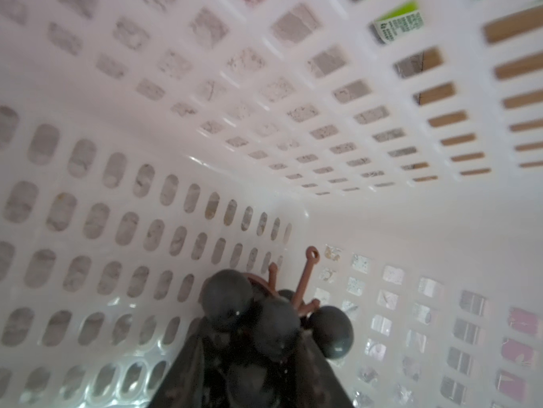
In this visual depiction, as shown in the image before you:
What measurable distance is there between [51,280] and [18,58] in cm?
5.8

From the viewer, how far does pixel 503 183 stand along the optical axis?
8.7 centimetres

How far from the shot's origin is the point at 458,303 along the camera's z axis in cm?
11.2

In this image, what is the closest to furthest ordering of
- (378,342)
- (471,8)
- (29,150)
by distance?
(471,8), (29,150), (378,342)

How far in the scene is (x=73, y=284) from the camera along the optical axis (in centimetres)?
7.9

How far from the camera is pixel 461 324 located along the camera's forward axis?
0.110 metres

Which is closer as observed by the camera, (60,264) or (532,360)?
(60,264)

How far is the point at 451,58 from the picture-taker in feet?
0.173

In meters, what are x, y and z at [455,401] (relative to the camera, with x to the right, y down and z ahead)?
(0.066, 0.067, 0.106)

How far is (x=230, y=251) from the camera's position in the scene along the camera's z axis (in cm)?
11.9

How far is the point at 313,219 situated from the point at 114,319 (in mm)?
103

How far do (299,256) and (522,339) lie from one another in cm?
8.8

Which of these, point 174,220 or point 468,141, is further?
point 174,220

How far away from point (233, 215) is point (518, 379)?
11.2cm

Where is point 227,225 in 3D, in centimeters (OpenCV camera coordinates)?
(-2.0, 0.9, 11.6)

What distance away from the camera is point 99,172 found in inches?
3.14

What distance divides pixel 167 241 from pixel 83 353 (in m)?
0.042

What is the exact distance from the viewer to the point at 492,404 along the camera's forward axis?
101 mm

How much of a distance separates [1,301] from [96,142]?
48mm

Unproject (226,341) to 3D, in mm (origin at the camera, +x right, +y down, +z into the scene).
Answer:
(-16, 44, 93)

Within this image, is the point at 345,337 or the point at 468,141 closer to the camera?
the point at 468,141

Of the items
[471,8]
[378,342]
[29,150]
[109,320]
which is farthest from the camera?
[378,342]

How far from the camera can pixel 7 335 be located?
7.0 cm
